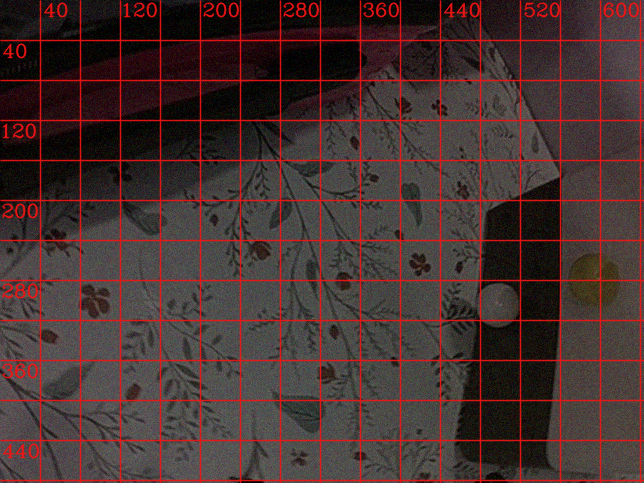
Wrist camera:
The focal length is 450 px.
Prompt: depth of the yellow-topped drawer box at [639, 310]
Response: approximately 18.4 cm

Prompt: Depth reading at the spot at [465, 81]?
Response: approximately 38.4 cm

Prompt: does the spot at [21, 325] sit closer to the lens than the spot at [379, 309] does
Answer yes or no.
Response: yes

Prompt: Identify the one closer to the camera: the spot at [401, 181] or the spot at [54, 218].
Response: the spot at [54, 218]

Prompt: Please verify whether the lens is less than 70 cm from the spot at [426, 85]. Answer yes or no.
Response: yes

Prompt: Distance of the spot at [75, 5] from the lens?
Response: approximately 22.1 cm

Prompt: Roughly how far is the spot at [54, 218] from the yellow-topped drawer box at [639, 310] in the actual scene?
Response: approximately 29.8 cm

